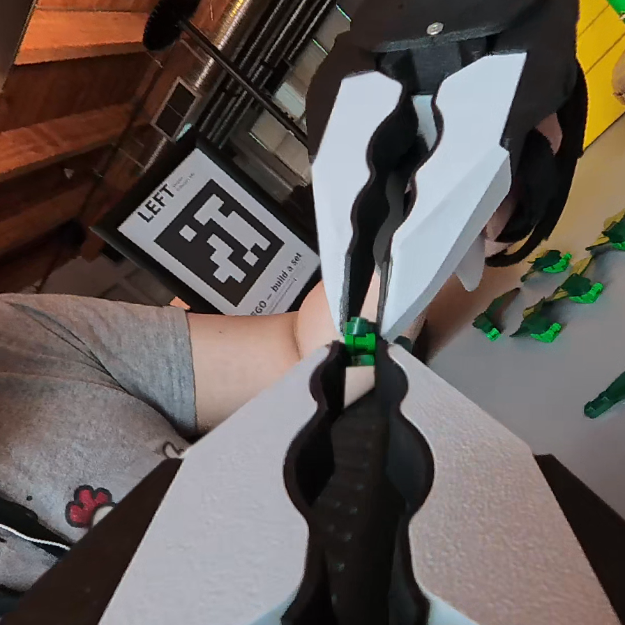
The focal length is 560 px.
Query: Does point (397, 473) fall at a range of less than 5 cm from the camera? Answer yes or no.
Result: No.
